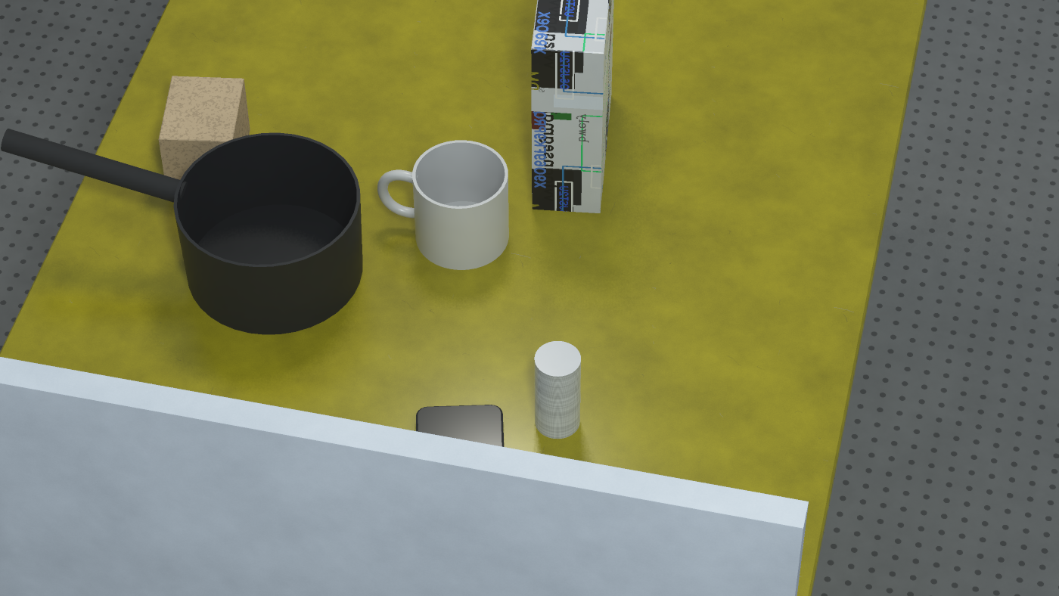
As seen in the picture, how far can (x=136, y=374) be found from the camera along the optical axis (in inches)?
93.55

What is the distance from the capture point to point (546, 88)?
7.841 feet

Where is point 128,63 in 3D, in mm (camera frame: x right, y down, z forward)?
(-551, -322, 3609)

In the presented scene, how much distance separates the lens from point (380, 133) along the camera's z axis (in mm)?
2581

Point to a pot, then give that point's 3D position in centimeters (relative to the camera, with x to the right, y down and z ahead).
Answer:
(249, 224), at (-26.7, -7.0, 249.5)

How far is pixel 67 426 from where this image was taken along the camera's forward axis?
1.620 m

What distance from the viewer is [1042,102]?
3550 millimetres

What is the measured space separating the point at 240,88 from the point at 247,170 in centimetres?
9.6

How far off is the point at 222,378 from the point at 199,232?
0.171m

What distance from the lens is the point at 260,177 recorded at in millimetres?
2483

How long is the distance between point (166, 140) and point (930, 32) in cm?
148.9

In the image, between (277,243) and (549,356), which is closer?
(549,356)

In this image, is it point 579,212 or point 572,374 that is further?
point 579,212

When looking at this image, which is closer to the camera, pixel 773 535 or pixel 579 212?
pixel 773 535

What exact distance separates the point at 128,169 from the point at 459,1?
18.30 inches

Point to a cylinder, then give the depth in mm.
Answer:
(557, 389), 2274 mm

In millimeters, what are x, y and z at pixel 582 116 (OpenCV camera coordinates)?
(48, -167, 2413)

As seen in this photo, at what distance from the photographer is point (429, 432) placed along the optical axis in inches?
91.33

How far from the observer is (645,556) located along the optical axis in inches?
62.29
